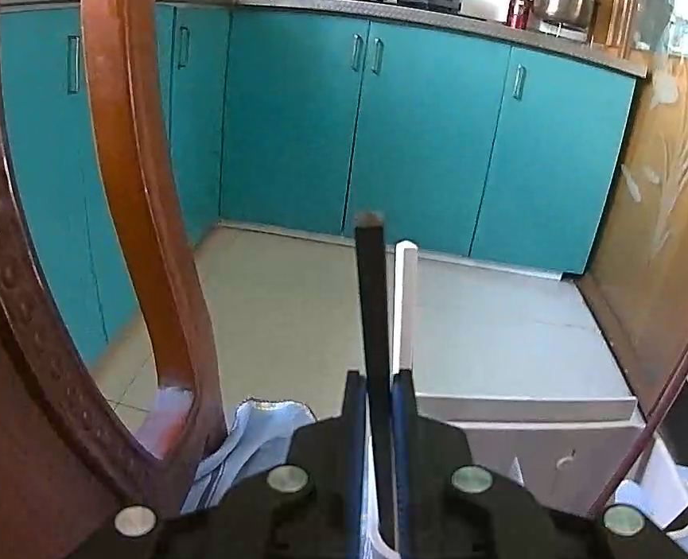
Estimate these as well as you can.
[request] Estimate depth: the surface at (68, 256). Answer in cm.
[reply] 81.2 cm
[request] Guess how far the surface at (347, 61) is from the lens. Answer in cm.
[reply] 135.0 cm
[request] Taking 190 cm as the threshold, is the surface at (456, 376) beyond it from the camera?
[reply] nope
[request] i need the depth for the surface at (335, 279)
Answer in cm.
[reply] 147.1 cm
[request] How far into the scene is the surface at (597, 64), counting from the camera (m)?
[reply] 1.237 m
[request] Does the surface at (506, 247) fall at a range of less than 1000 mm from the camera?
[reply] nope
